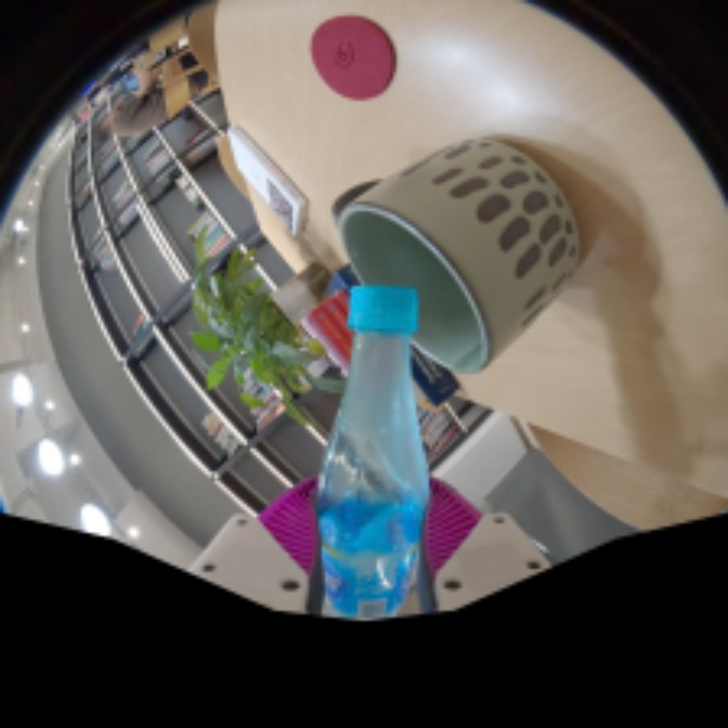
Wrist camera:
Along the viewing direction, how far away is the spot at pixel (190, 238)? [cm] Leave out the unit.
174.3
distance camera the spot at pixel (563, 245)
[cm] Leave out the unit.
9.3
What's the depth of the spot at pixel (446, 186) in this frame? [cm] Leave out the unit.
8.6
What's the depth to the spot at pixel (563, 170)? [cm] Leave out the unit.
8.2
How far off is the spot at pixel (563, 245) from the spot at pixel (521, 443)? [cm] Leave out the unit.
257.7
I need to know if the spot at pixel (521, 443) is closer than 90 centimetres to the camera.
no
